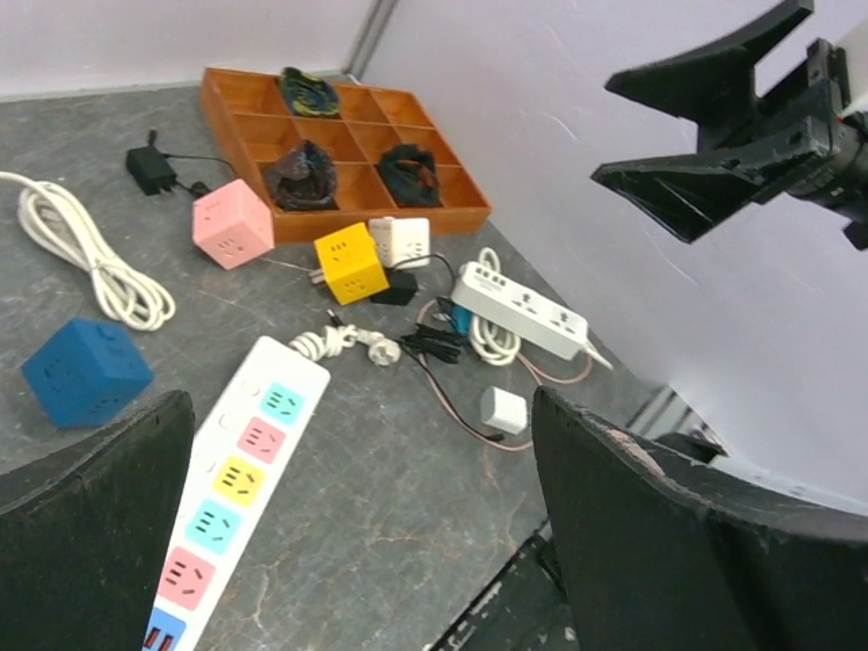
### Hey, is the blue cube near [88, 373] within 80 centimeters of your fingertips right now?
Yes.

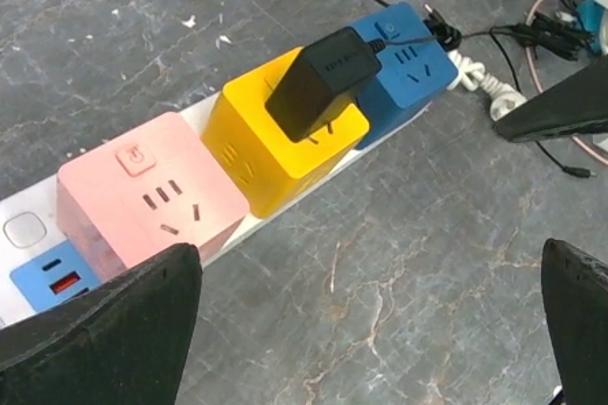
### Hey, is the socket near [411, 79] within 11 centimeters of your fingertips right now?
No.

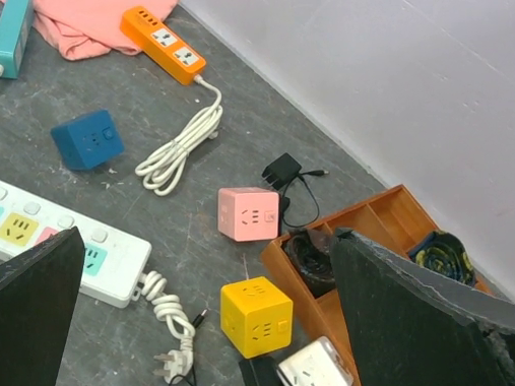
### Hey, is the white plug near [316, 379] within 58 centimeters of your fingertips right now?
Yes.

